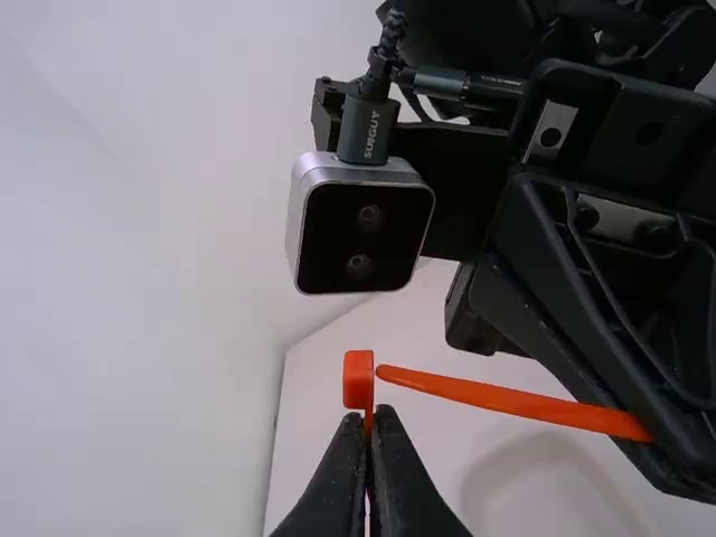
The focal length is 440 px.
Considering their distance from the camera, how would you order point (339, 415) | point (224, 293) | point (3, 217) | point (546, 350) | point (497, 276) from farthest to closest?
1. point (224, 293)
2. point (339, 415)
3. point (3, 217)
4. point (497, 276)
5. point (546, 350)

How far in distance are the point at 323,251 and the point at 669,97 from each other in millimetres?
109

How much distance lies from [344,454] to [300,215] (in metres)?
0.077

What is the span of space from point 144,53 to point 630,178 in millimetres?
863

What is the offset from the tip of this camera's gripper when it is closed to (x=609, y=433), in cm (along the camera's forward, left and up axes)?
(-1.0, -4.7, 0.3)

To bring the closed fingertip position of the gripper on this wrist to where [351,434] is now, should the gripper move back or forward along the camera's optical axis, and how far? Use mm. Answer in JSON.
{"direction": "back", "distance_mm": 17}

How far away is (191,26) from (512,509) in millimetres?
862

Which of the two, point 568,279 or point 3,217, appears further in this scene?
point 3,217

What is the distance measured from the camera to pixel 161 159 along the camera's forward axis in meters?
0.830

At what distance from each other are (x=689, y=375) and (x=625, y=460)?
372 mm

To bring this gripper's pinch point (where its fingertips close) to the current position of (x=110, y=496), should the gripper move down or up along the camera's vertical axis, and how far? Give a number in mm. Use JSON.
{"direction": "down", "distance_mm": 192}

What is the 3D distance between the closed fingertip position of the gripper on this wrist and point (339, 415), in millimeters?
637

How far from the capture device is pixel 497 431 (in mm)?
452

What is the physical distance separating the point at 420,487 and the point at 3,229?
63.6 cm

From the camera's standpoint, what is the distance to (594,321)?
9.6 centimetres

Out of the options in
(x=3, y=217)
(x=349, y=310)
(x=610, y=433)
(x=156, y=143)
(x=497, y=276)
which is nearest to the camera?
(x=610, y=433)

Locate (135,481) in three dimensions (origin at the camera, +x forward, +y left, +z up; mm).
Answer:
(475, 254, -229)

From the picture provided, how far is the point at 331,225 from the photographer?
134 mm

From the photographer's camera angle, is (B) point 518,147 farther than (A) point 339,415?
No

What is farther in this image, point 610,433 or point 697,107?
point 697,107

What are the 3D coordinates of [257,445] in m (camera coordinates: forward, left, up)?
(0.712, 0.180, -0.283)

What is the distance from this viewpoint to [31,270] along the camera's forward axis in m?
0.517

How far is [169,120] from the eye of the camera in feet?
2.645

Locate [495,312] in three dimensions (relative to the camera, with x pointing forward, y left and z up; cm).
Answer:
(13.3, -3.9, -1.2)

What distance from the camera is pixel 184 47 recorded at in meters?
0.764

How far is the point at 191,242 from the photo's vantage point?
89.8cm

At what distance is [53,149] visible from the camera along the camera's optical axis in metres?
0.685
